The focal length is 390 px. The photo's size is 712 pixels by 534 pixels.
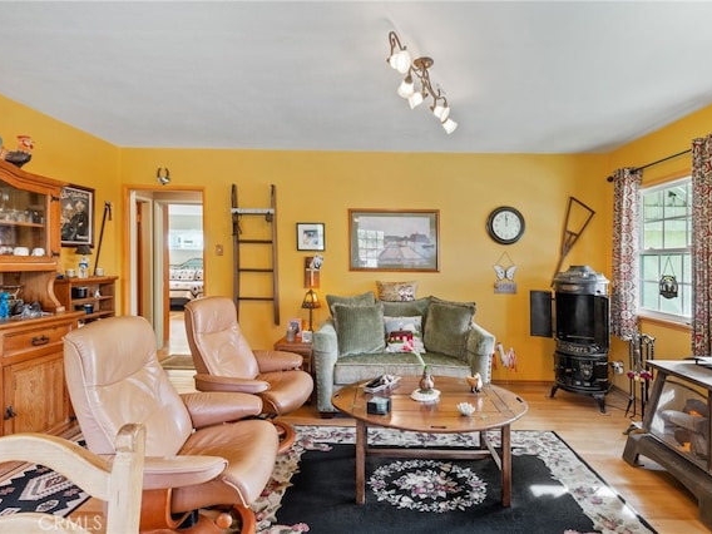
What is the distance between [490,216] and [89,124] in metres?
4.07

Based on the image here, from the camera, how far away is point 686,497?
2.16 meters

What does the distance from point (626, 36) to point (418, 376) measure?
255cm

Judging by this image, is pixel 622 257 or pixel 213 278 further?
pixel 213 278

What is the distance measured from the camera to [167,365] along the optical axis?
491 centimetres

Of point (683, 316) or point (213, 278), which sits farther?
point (213, 278)

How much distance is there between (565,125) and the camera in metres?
3.39

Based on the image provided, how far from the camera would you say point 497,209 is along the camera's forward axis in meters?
4.26

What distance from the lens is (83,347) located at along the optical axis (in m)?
1.67

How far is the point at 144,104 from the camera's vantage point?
314cm

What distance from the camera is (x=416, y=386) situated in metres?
2.72

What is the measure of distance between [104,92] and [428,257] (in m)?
3.21

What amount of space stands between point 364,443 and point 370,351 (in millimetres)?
1451

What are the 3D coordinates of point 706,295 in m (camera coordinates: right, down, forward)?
(2.50, 0.20, 2.64)

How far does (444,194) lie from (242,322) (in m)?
2.69

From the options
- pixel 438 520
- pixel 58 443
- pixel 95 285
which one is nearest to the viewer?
pixel 58 443

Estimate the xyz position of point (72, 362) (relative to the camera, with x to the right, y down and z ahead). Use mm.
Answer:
(-1172, 397, 1655)

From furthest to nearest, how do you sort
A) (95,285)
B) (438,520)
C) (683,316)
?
(95,285) > (683,316) > (438,520)

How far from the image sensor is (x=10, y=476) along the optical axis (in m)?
2.47

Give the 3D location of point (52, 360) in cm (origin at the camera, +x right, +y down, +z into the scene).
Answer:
(-221, 68, 292)

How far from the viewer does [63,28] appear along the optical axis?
2118mm

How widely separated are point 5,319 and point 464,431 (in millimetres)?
3133

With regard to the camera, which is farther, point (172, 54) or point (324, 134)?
point (324, 134)
